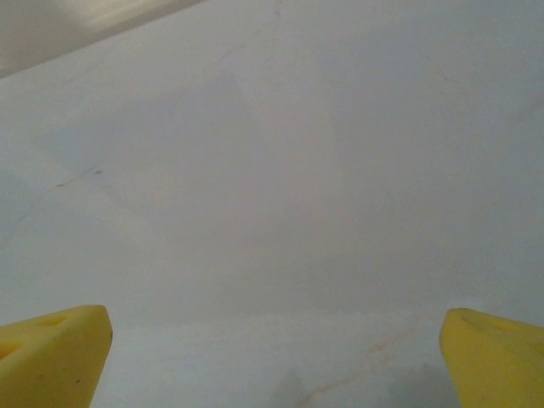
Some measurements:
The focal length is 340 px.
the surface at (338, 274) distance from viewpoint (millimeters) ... 172
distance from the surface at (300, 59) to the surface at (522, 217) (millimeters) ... 192
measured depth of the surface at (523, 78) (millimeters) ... 194
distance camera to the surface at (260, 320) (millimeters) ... 174
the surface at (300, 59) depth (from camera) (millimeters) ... 270
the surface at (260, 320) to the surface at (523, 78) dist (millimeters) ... 205
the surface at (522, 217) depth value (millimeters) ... 157
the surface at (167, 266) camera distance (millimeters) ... 210
